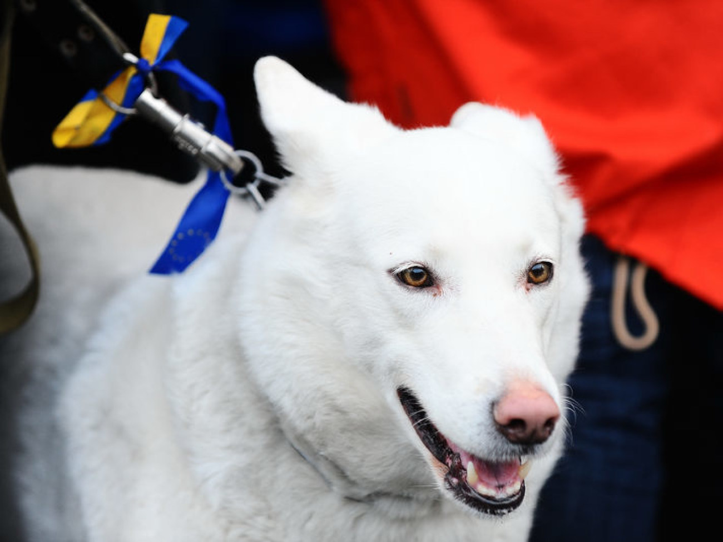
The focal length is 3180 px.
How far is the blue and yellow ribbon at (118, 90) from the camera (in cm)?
194.3
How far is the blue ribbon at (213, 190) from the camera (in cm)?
195.4
